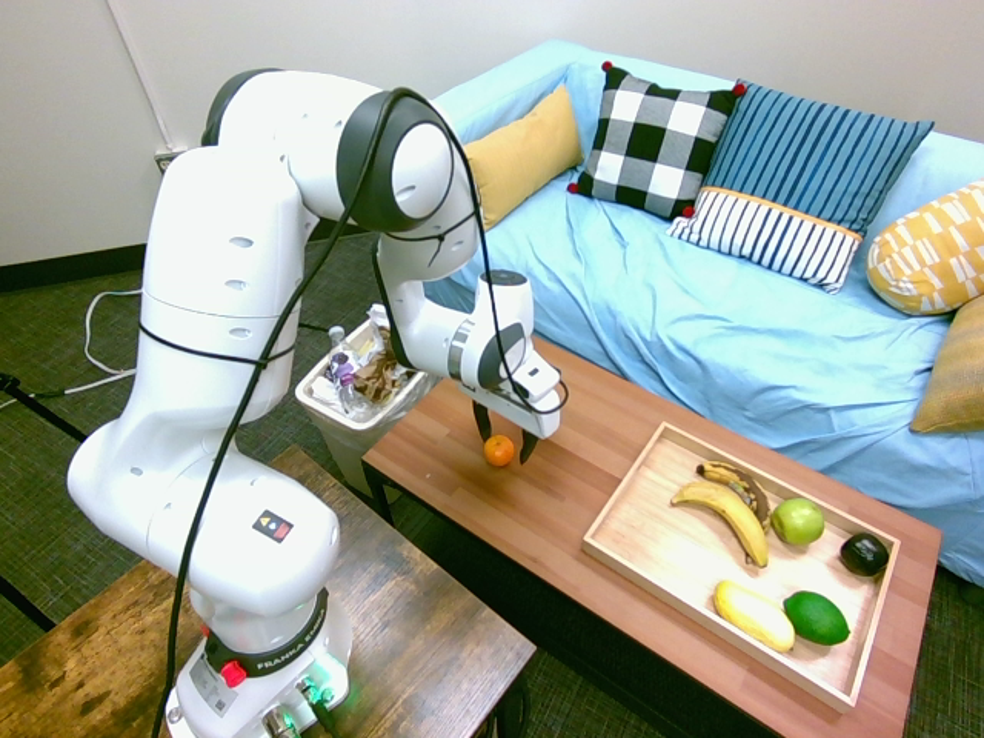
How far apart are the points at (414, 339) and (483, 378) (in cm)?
11.0
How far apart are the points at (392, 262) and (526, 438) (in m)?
0.44
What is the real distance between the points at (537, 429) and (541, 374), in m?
0.10
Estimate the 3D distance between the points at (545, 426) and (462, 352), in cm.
21.2
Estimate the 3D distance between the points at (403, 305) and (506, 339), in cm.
14.7
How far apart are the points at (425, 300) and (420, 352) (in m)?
0.07
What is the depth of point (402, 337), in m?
0.84
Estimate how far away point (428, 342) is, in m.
0.85
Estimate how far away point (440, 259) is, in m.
0.63
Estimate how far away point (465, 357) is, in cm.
83.0
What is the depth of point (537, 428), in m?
0.98
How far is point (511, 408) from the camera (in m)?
1.00
